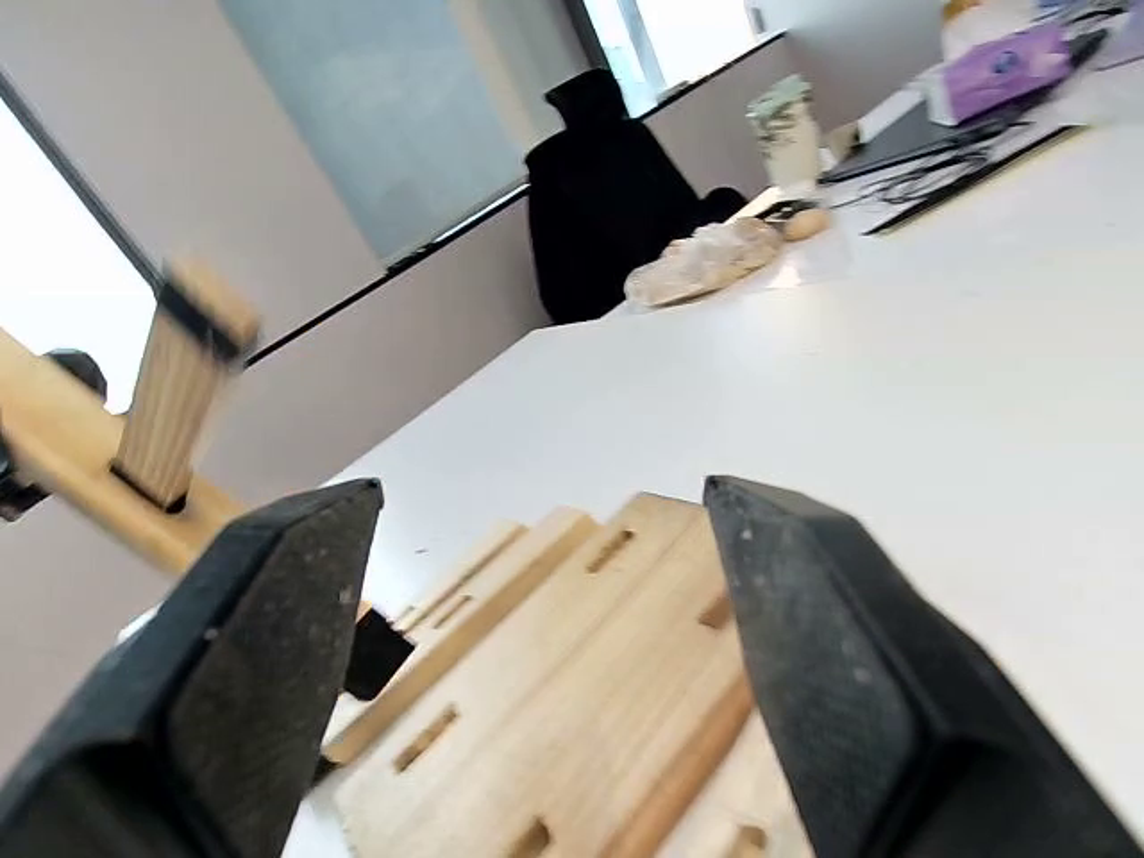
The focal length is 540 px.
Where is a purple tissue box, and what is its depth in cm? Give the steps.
Pixel: (1026, 61)
Endpoints: (983, 43), (1007, 99)
Size in pixels = √((1007 − 983)² + (99 − 43)²) = 61 px
Real size ≈ 7.0 cm
Depth = focal length × real size / size in pixels = 540 × 7.0 / 61 = 62.0 cm
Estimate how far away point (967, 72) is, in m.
0.633
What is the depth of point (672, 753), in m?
0.200
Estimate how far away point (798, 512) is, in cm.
7.5
